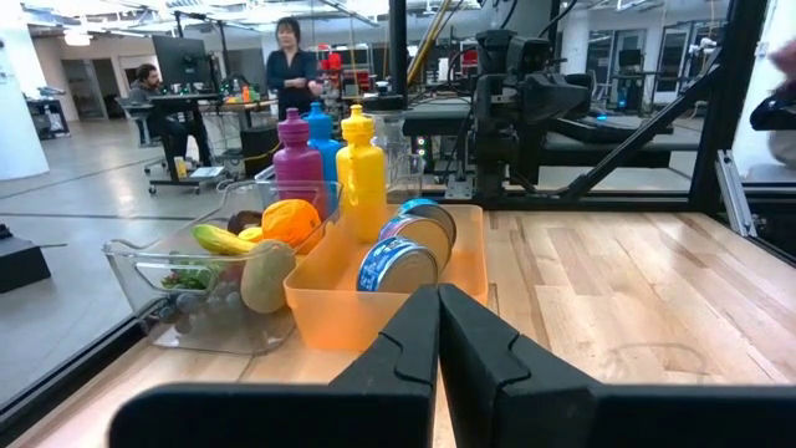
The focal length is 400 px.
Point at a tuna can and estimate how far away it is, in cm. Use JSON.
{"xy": [421, 207], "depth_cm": 50.8}
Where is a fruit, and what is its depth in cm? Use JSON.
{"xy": [217, 240], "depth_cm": 43.6}
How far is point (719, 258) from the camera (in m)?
0.52
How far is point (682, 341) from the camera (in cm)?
36.6
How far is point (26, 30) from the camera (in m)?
4.78
